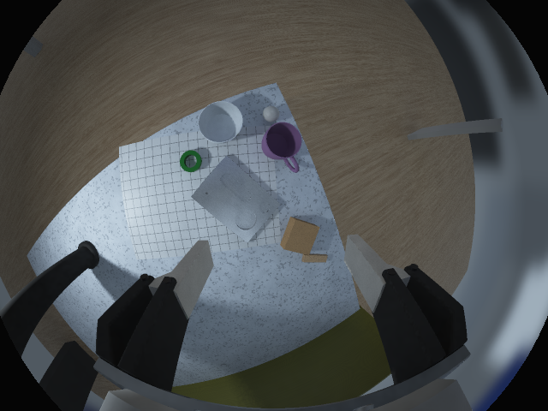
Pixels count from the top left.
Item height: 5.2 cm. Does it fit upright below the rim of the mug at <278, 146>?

yes

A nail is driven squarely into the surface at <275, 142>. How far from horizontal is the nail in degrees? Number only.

90

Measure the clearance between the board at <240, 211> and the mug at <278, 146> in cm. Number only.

6.6

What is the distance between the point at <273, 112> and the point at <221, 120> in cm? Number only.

13.3

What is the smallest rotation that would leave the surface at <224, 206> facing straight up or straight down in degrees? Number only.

0

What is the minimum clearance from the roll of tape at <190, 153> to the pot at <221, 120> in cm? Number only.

4.0

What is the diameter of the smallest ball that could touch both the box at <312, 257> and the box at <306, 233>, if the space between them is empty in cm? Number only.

0.9

